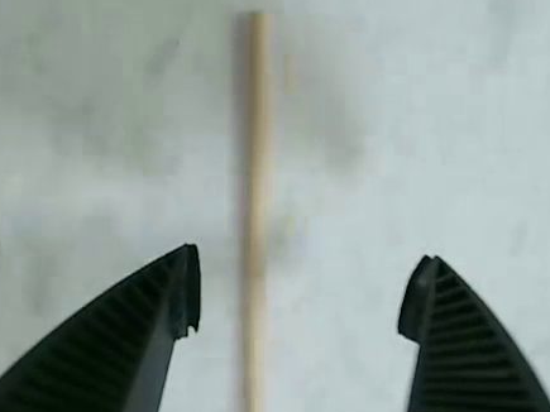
Is the spot at (13, 177) or is the spot at (411, 348) the farther one from the camera?
A. the spot at (13, 177) B. the spot at (411, 348)
B
From where the camera is, is the spot at (355, 140) the more distant one compared to the spot at (36, 392)?
A. No B. Yes
B
Estimate the true distance between the spot at (355, 140) and the spot at (293, 142).
A. 1.3 in B. 0.6 in
B
How far into the scene is the spot at (27, 243), counting from the camera?
A. 10.9 in B. 21.8 in C. 43.4 in D. 5.5 in
D
the depth at the spot at (214, 225)?
A. 8.5 in B. 5.7 in
B
How far are the spot at (36, 392) and the spot at (27, 243) from each other?
A. 22.9 in B. 2.4 in C. 10.7 in D. 5.0 in
B
Camera distance of the spot at (293, 142)?
A. 3.5 in B. 5.5 in C. 8.7 in
B
